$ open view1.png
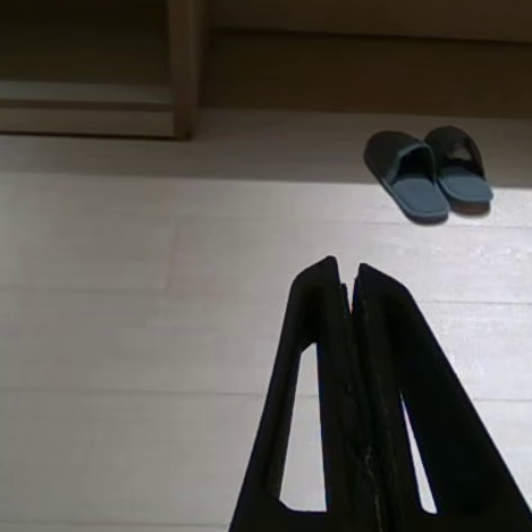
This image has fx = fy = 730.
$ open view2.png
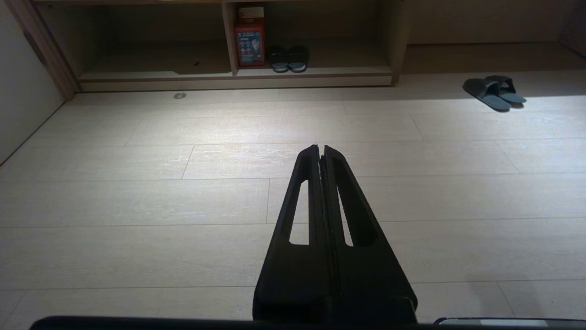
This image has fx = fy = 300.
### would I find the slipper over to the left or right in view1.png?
right

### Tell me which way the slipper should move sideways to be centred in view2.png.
left

